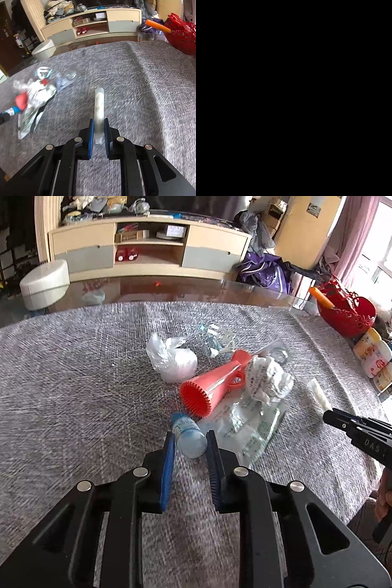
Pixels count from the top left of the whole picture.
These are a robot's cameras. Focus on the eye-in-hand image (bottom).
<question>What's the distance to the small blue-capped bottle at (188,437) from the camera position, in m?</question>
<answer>The camera is separated from the small blue-capped bottle at (188,437) by 0.113 metres.</answer>
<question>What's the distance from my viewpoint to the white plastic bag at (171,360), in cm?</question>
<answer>From where the picture was taken, the white plastic bag at (171,360) is about 16.1 centimetres away.</answer>
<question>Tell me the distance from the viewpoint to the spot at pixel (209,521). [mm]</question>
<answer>Seen from the camera, the spot at pixel (209,521) lies at a depth of 124 millimetres.</answer>
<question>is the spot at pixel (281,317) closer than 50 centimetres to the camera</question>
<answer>yes</answer>
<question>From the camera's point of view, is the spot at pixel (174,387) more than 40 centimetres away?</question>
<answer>no</answer>
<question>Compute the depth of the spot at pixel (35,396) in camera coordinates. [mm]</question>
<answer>Relative to the camera, the spot at pixel (35,396) sits at a depth of 144 millimetres.</answer>
